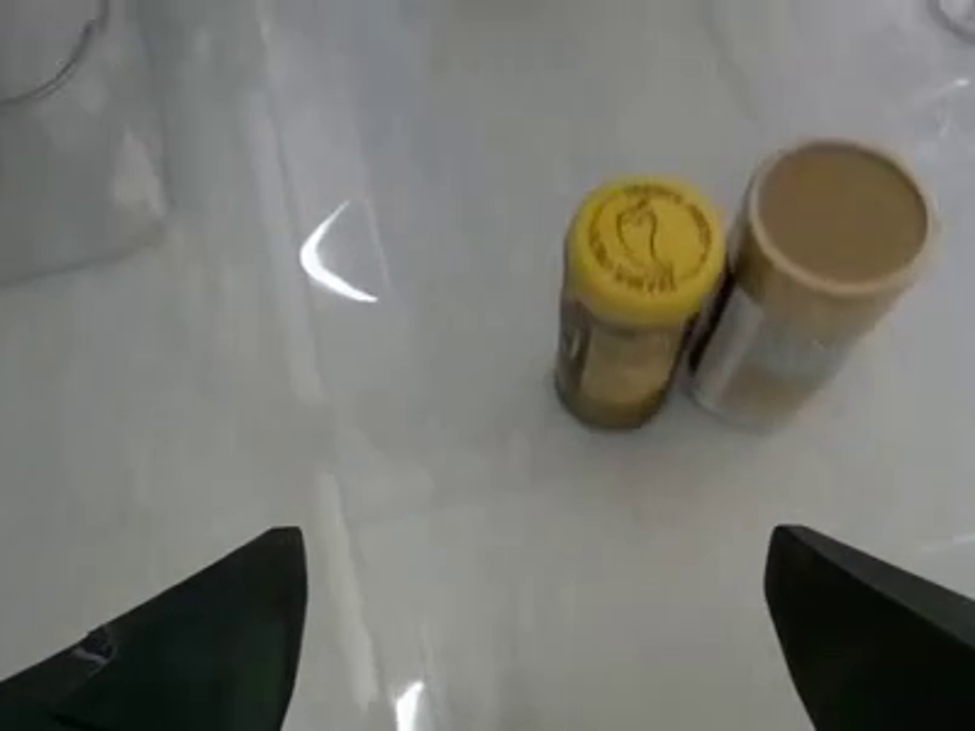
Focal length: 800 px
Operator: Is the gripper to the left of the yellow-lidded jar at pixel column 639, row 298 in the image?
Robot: Yes
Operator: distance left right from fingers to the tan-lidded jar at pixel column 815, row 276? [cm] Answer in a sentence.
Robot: The side offset from the fingertips to the tan-lidded jar at pixel column 815, row 276 works out to 8.8 cm right.
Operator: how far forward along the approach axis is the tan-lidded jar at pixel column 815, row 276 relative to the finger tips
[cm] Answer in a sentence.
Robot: Looking down the gripper's axis, the fingertips are behind the tan-lidded jar at pixel column 815, row 276 by 13.9 cm.
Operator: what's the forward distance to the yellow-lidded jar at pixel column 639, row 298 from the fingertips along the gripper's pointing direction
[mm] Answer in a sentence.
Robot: The along-axis distance from the fingertips to the yellow-lidded jar at pixel column 639, row 298 works out to 142 mm.
